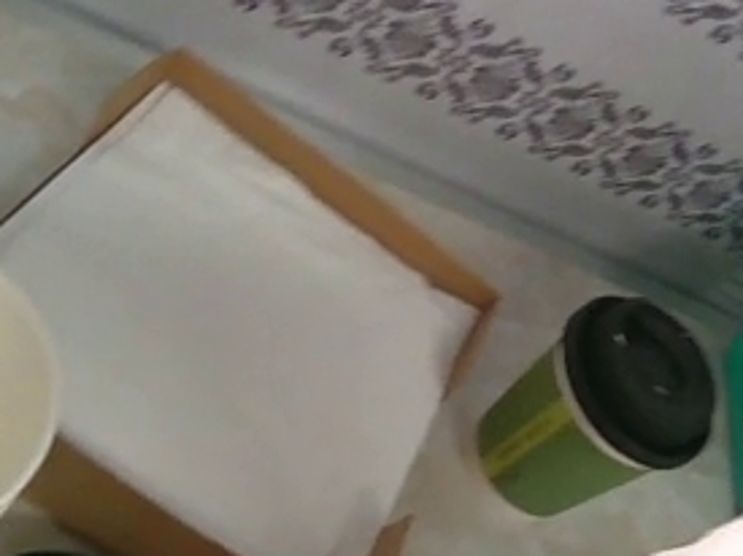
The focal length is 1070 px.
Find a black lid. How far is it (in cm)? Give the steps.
Location: (638, 371)
Endpoints: (581, 311), (702, 449)
Apparent size = sqrt((702 - 581)^2 + (449 - 311)^2) = 184 px
Physical size ≈ 8.5 cm
Distance = focal length * physical size / apparent size = 1070 * 8.5 / 184 = 49.4 cm
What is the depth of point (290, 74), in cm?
63.8
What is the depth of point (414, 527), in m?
0.519
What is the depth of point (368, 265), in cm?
54.9
